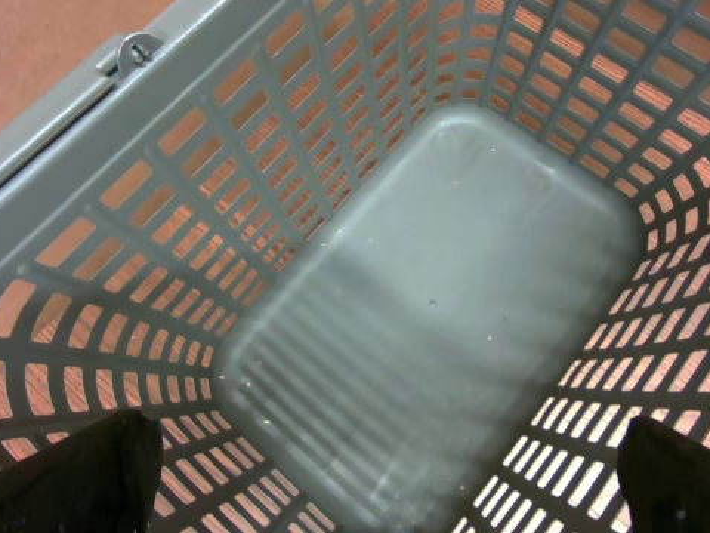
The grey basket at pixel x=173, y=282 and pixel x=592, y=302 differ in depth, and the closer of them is the grey basket at pixel x=173, y=282.
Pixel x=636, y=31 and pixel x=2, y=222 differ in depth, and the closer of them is pixel x=2, y=222.
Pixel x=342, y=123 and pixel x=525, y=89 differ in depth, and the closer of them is pixel x=342, y=123.
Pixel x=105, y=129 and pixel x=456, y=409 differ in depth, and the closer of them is pixel x=105, y=129.
